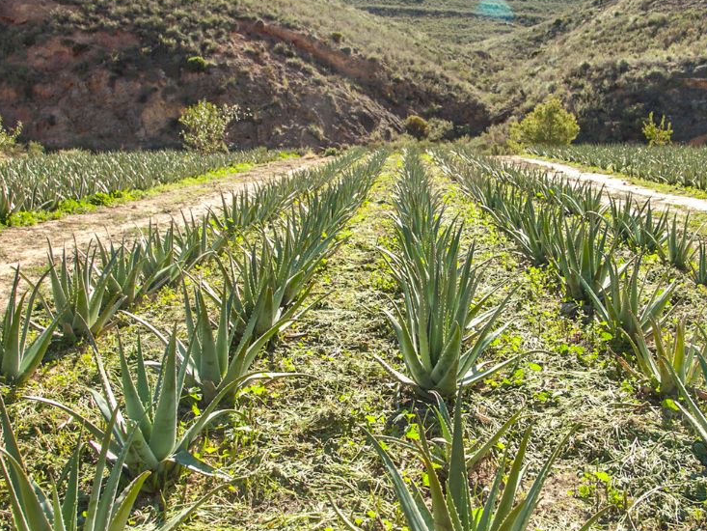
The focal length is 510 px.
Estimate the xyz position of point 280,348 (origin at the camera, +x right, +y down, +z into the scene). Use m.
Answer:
(-0.45, 0.53, 3.55)

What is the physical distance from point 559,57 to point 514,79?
432cm

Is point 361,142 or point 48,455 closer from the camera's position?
point 48,455

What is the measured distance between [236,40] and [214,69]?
3.43 metres

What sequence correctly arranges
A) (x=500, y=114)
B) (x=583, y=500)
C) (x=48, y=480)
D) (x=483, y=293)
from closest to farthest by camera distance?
(x=583, y=500)
(x=48, y=480)
(x=483, y=293)
(x=500, y=114)

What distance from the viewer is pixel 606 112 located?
103 ft

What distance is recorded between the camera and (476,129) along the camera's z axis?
129 ft

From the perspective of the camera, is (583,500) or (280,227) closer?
(583,500)

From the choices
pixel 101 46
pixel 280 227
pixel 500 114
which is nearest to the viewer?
pixel 280 227

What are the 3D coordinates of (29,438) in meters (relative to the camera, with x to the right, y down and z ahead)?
(-1.47, 0.79, 2.71)

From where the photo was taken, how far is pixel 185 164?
17831mm

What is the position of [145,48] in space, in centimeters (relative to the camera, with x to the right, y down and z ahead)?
(-1237, -1331, 3280)

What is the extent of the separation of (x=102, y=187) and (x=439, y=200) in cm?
755

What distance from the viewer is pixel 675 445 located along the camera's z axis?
2209 millimetres

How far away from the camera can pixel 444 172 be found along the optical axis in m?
16.2

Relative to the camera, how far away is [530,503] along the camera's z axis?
1.42 metres

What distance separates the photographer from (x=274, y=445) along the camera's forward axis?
2543mm

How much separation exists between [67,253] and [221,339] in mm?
4688

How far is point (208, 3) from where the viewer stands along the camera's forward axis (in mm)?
36285

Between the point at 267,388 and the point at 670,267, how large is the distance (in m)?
3.72

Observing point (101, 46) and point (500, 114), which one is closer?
point (101, 46)

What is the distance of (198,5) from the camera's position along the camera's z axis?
3574 centimetres

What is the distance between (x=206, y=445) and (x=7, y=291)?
354 centimetres
